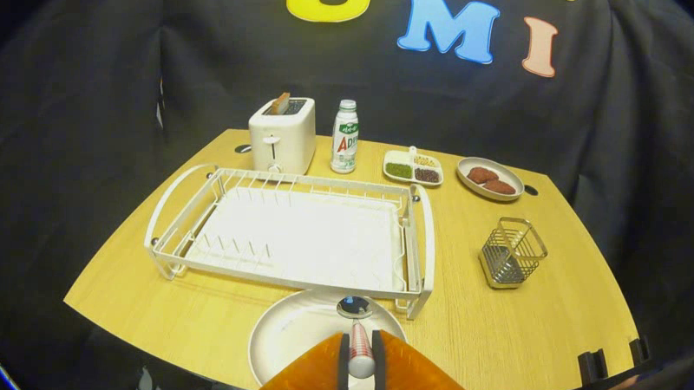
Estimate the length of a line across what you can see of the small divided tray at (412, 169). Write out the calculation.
Real span ≈ 16.6 cm
Edges: (382, 160), (443, 171)
Span in the image = √((443 - 382)² + (171 - 160)²) = 62 px
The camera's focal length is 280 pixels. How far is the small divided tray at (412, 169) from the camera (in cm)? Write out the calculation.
Depth = focal length · real span / span in the image = 280 · 16.6 / 62 = 75.0 cm
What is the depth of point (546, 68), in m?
0.743
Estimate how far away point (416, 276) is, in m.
0.357
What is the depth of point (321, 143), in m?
0.812
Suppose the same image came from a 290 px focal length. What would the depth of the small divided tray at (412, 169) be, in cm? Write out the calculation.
Depth = focal length · real span / span in the image = 290 · 16.6 / 62 = 77.6 cm
